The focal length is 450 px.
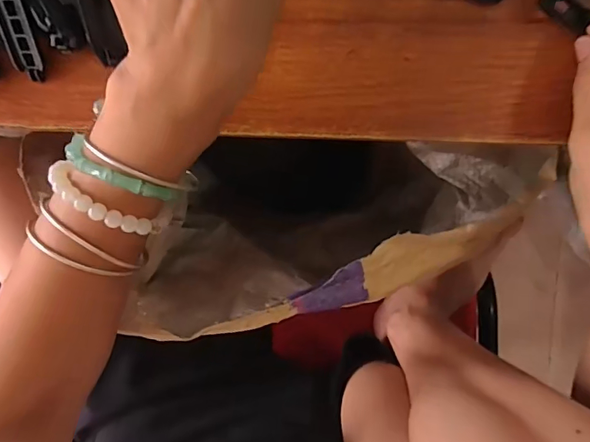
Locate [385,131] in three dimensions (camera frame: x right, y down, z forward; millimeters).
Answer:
(51, -51, 246)

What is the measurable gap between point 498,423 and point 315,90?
0.617ft

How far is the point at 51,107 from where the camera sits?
0.262 meters

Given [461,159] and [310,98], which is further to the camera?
[461,159]

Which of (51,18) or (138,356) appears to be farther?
(138,356)

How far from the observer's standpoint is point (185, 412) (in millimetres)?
384

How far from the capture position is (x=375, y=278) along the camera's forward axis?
0.991 ft

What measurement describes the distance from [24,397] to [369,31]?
252mm

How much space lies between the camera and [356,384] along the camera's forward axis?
15.00 inches

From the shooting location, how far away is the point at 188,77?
182mm

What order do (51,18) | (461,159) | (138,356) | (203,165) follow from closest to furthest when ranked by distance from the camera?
(51,18), (461,159), (138,356), (203,165)

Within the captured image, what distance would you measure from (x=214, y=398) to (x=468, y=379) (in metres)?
0.216

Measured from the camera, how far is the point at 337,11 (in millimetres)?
233

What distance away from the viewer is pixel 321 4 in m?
0.233

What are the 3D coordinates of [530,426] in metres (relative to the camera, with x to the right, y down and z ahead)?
(0.107, 0.092, 0.211)

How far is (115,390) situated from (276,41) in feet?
1.007

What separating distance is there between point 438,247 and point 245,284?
15.4 centimetres

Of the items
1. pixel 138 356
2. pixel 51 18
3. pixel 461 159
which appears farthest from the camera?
pixel 138 356

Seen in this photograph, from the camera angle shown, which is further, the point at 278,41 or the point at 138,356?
the point at 138,356

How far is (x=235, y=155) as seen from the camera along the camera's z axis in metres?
0.701

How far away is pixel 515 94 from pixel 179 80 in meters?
0.175

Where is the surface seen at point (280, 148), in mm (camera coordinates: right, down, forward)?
(-22, -116, 696)

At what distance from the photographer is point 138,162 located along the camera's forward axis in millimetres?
199
